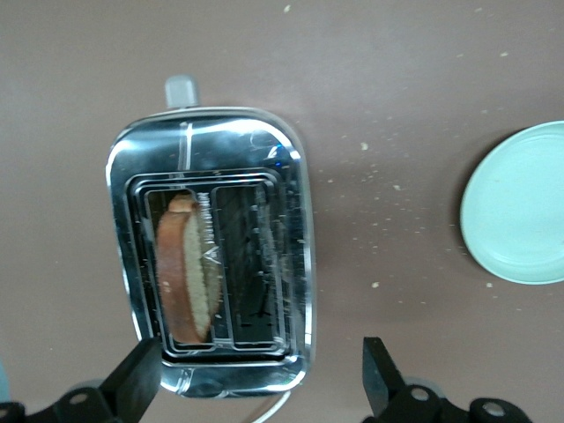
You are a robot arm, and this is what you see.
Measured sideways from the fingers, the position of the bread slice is 2.2 inches left.
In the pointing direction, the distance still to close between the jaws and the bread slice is 2.9 inches.
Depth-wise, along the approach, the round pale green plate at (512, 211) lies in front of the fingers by 10.2 inches.
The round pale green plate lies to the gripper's right.
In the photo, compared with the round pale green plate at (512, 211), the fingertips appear lower.
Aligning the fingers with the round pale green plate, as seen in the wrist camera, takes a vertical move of 1.8 inches up.
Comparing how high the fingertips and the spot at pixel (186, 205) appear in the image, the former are lower.
